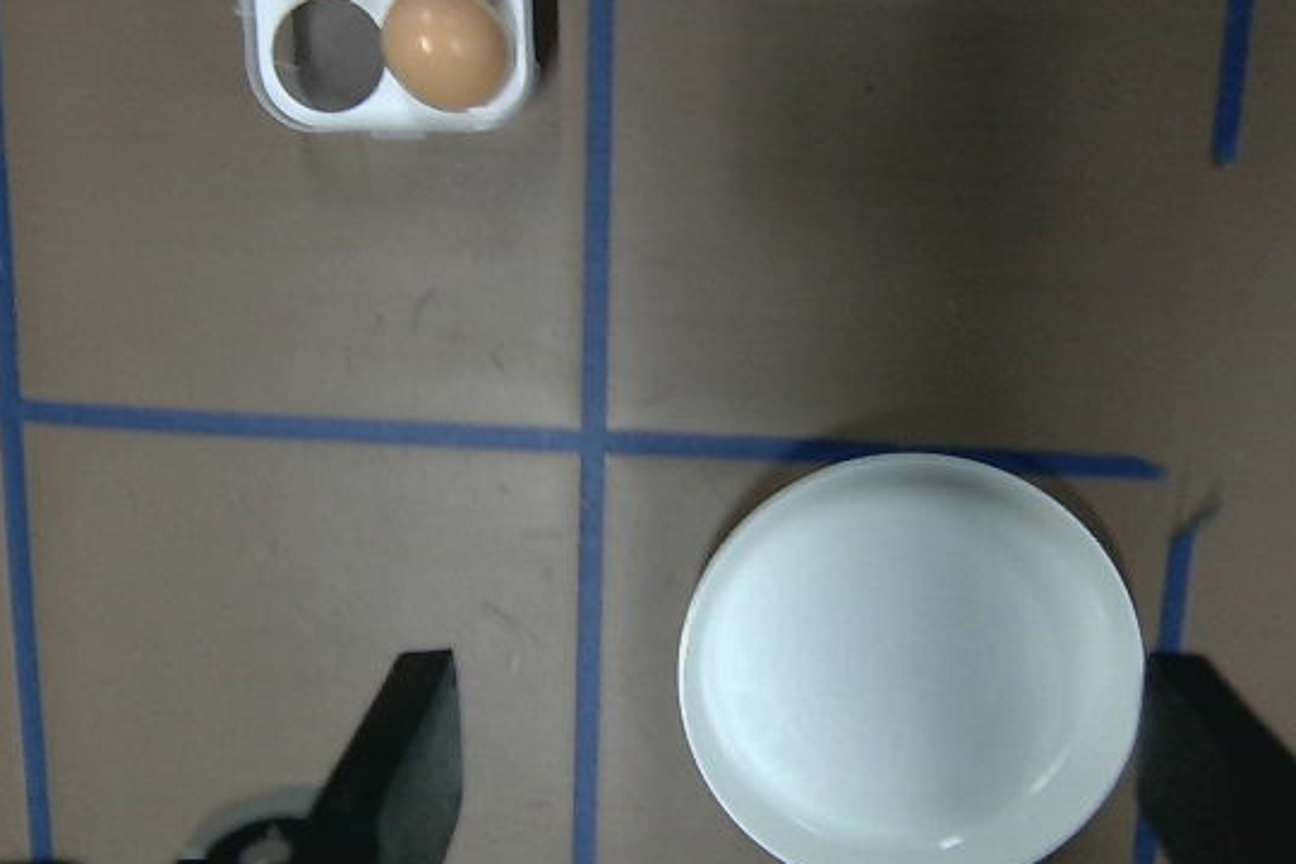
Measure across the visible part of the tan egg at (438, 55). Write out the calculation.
Real size ≈ 3.9 cm
Edge pixels: (407, 88), (488, 6)
Size in pixels = sqrt((488 - 407)^2 + (88 - 6)^2) = 115 px
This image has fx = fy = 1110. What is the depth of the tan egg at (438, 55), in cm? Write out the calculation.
Depth = focal length * real size / size in pixels = 1110 * 3.9 / 115 = 37.6 cm
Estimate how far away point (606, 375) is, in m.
0.444
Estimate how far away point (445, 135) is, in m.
0.429
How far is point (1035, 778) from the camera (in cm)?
46.1
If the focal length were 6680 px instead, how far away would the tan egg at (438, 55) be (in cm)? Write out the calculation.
Depth = focal length * real size / size in pixels = 6680 * 3.9 / 115 = 226.5 cm
